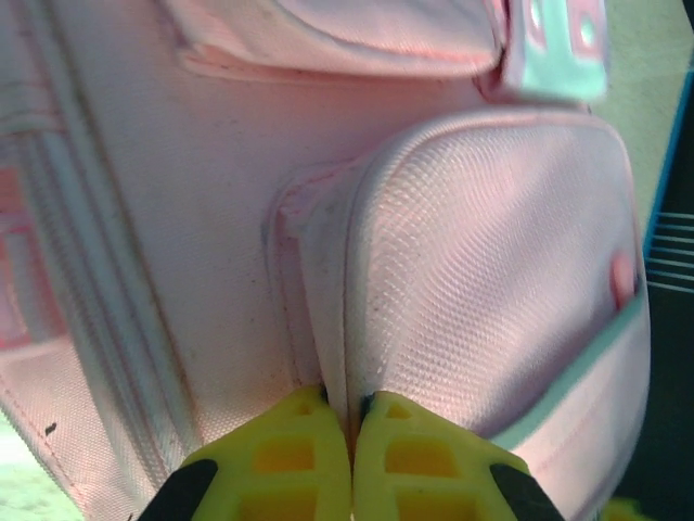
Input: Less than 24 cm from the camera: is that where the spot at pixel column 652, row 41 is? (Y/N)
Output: N
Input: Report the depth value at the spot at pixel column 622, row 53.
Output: It's about 46.2 cm away.
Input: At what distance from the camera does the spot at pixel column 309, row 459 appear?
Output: 6.8 cm, roughly.
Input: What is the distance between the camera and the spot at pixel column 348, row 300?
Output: Roughly 8.8 cm from the viewpoint.
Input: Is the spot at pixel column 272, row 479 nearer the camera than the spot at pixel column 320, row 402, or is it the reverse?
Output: Going with the spot at pixel column 272, row 479.
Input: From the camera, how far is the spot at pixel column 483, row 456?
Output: That's 6.4 cm.
